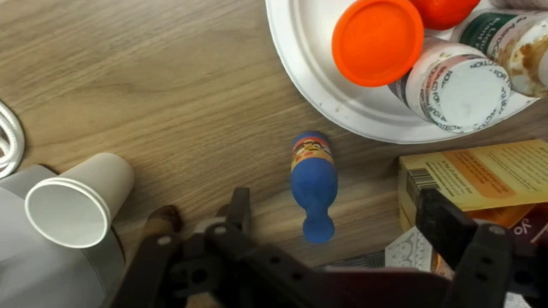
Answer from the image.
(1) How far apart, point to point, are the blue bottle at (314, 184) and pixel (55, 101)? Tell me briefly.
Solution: Straight line: 23.2 cm.
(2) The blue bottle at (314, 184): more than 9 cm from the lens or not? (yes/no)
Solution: Yes
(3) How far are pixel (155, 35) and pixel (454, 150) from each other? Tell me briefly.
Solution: 25.3 cm or so.
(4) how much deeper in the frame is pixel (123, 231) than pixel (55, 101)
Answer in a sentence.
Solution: I'd say 5.9 cm.
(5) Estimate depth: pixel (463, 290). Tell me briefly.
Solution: Approximately 7.7 cm.
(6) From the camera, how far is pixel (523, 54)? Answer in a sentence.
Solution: It's roughly 15.4 cm from the lens.
